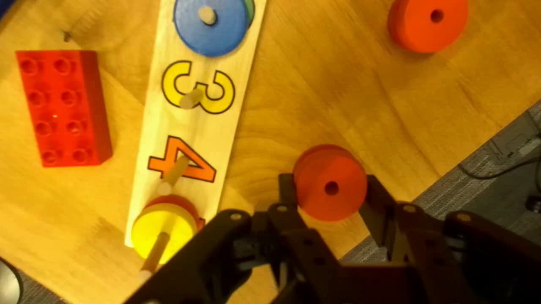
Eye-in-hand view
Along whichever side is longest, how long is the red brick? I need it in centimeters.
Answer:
6.3 centimeters
